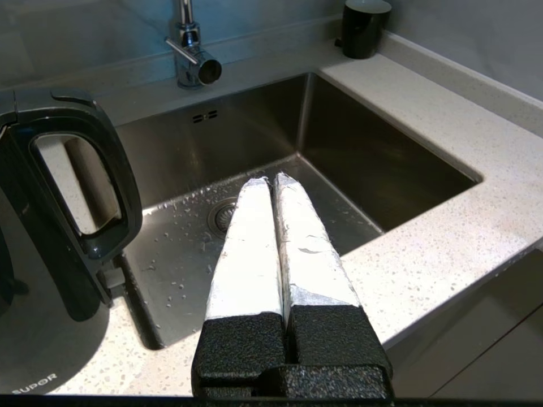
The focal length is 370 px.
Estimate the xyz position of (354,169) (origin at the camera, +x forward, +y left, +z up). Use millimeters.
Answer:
(769, -166, 70)

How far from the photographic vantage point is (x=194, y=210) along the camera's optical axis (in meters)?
0.754

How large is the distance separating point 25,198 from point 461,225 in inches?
18.59

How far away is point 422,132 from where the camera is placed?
620 mm

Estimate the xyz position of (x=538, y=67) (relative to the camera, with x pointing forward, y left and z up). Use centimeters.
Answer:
(61.1, -41.3, 21.2)

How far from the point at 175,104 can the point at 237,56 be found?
189 mm

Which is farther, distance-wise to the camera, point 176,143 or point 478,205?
point 176,143

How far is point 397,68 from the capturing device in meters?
0.768

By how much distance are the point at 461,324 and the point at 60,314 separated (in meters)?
0.675

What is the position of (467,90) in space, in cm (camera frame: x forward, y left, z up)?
(69.8, -35.2, 20.5)

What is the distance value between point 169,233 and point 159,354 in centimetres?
39.5

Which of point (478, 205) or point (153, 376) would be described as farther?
point (478, 205)

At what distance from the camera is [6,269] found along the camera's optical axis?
217 mm

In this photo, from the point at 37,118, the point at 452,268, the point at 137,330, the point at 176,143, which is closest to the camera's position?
the point at 37,118

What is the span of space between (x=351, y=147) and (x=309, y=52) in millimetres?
228

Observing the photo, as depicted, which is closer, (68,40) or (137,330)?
(137,330)

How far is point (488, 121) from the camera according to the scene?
64.9 cm

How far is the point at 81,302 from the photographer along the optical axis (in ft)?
0.975

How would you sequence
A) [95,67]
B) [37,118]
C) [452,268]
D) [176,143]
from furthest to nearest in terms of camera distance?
[176,143], [95,67], [452,268], [37,118]

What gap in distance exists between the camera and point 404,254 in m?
0.441

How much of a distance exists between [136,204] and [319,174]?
61.1 cm

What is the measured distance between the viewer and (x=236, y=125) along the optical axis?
2.437ft

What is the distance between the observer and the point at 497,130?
63.4 centimetres
